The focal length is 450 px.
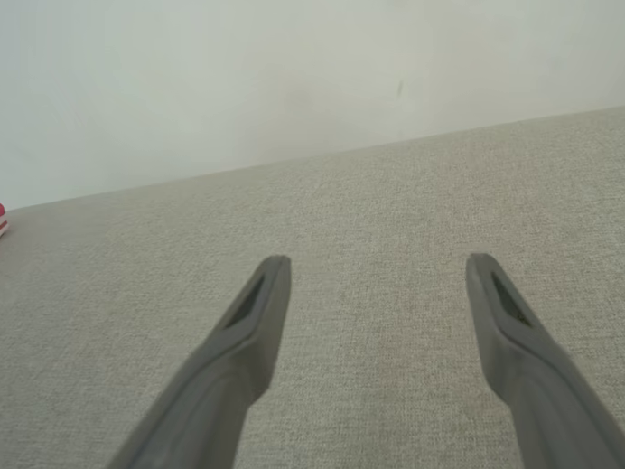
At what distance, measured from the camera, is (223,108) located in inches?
22.41

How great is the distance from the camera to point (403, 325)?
0.188 metres

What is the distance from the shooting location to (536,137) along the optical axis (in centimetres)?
29.7

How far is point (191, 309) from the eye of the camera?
0.247 m

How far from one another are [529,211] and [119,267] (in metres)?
0.256

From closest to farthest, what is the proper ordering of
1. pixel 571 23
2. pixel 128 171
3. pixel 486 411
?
1. pixel 486 411
2. pixel 571 23
3. pixel 128 171

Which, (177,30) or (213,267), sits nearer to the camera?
(213,267)

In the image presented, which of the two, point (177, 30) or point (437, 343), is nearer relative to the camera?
point (437, 343)

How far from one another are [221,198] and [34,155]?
46.7 cm

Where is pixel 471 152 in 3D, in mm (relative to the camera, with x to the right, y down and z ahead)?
(115, -59, 305)

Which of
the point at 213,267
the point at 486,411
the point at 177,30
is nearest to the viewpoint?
the point at 486,411

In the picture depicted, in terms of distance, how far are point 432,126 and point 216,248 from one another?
0.329 meters

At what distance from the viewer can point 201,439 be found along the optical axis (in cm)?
6.8

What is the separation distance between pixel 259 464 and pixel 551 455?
0.419ft

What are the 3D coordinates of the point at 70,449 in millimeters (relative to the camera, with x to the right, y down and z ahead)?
(-99, 89, 202)

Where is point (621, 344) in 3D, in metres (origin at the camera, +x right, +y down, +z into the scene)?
(0.113, 0.041, 0.145)

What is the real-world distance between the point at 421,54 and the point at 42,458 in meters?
0.455

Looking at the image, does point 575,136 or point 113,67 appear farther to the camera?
point 113,67

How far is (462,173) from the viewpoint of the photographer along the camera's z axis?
27.7 cm

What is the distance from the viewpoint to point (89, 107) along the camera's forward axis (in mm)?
618

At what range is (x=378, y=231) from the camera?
0.815 feet

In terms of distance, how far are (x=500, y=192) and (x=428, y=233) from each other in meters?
0.054

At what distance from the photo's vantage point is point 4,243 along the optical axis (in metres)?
0.424
